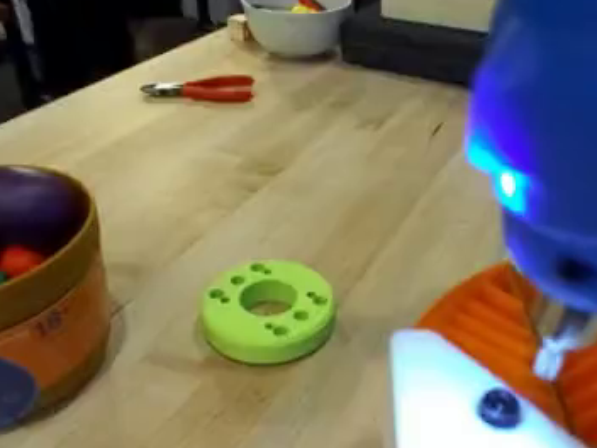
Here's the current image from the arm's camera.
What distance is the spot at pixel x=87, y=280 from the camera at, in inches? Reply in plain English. The camera is separated from the spot at pixel x=87, y=280 by 13.7 inches.
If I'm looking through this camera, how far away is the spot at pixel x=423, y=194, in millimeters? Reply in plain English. Relative to the camera, the spot at pixel x=423, y=194 sits at a depth of 564 millimeters.
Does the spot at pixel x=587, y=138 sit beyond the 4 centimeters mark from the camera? yes
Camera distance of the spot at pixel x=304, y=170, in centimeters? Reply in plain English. Measured from the camera, the spot at pixel x=304, y=170 is 60.5 centimeters away.
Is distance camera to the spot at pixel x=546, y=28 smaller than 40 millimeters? no
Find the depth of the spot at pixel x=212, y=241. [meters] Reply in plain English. The estimated depth of the spot at pixel x=212, y=241 from the camera is 0.506 meters.
